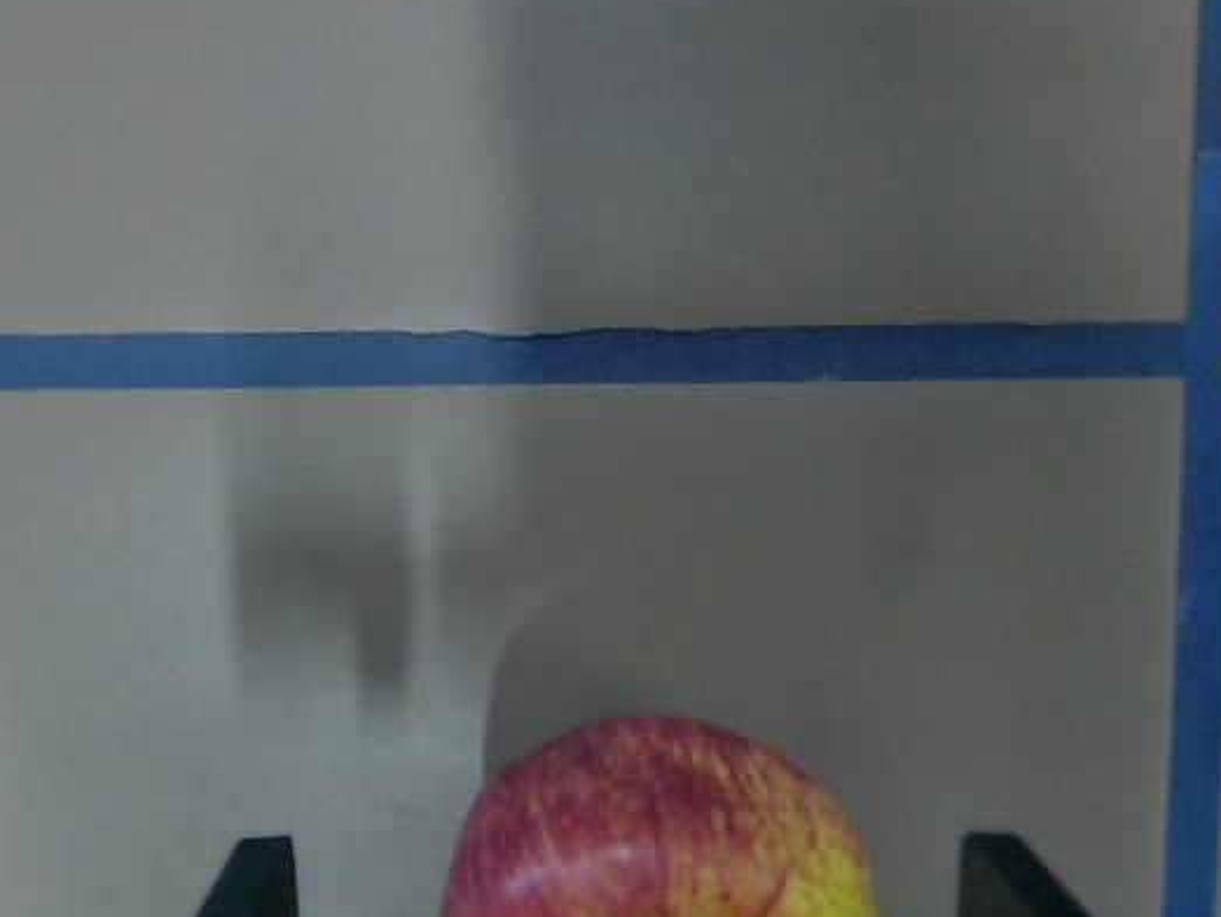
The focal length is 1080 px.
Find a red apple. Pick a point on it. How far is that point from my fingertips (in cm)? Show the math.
Where the fingertips would meet: pixel (632, 849), depth ≈ 16.0 cm
Red apple: pixel (649, 866), depth ≈ 14.3 cm
Ahead = object depth − fingertip depth = 14.3 − 16.0 = -1.7 cm
Right of the fingertips ≈ 0.1 cm
Down from the fingertips ≈ -0.4 cm
Total distance = √(ahead² + right² + down²) = √((-1.7)² + 0.1² + (-0.4)²) = 1.7 cm
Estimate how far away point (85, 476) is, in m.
0.196
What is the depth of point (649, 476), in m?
0.196
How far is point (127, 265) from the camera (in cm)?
19.3
